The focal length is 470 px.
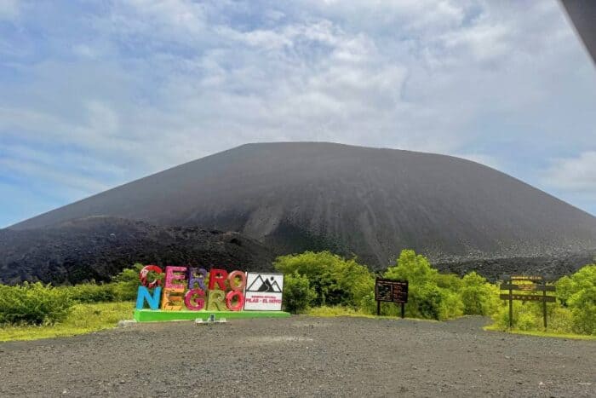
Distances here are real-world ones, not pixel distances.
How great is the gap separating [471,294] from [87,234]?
38.6 metres

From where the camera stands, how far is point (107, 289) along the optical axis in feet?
72.5

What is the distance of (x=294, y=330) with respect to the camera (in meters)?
10.9

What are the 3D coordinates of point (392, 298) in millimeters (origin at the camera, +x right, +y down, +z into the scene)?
(3425, 3594, 16891)

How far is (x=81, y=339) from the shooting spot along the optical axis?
9.24 m

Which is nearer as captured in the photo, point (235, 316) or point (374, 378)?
point (374, 378)

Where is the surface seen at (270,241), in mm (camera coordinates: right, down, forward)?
(-4046, 6224, 68438)

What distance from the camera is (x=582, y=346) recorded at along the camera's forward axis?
9727 millimetres

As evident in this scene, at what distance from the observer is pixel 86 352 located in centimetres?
765

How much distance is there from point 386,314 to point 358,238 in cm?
5467

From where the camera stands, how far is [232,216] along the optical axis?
77.9 meters

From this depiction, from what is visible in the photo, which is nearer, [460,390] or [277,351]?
[460,390]

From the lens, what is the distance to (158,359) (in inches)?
273

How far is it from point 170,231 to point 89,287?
1108 inches

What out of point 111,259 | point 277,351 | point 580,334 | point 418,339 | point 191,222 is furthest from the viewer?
point 191,222

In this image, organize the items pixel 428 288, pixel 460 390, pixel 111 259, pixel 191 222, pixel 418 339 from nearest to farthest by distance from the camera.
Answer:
pixel 460 390, pixel 418 339, pixel 428 288, pixel 111 259, pixel 191 222

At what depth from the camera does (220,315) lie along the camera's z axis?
47.0 ft

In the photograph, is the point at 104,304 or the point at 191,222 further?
the point at 191,222

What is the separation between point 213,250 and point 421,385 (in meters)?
42.2

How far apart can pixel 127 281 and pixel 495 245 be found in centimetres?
6815

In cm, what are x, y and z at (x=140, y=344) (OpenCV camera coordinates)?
(-284, 263, 846)

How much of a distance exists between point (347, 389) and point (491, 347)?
509 centimetres

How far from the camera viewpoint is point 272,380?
18.1 ft
